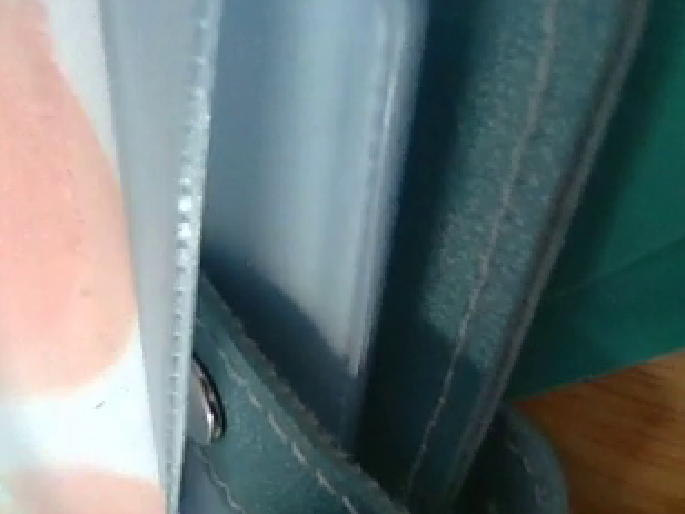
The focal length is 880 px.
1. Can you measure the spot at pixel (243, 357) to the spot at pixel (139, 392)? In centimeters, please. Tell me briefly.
1.3 centimeters or so.
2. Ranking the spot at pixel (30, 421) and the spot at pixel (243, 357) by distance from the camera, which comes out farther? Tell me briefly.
Looks like the spot at pixel (30, 421).
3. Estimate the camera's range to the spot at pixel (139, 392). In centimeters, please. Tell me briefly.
Looks like 7.1 centimeters.
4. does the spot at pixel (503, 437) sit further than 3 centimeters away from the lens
Yes.
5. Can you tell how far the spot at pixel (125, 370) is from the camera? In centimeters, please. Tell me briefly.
Estimated at 7.1 centimeters.
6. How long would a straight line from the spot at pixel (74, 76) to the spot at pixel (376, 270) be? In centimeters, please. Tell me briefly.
About 2.3 centimeters, straight-line.
